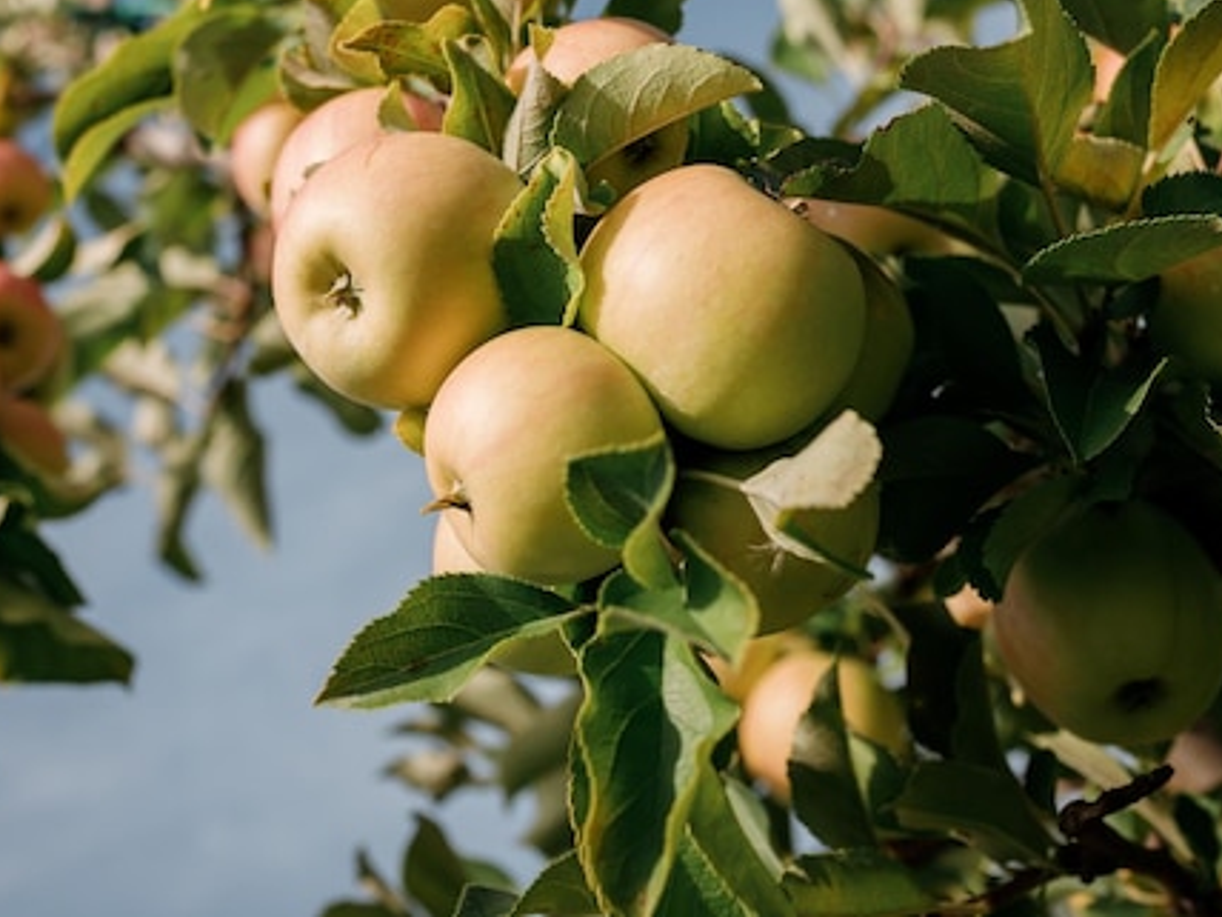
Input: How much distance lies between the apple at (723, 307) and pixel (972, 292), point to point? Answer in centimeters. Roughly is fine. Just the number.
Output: 12
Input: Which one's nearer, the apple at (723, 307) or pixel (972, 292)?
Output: apple at (723, 307)
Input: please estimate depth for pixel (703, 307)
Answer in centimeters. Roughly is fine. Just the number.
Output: 57
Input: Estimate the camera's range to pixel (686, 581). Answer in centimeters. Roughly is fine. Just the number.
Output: 55
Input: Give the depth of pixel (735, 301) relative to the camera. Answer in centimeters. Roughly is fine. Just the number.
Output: 57
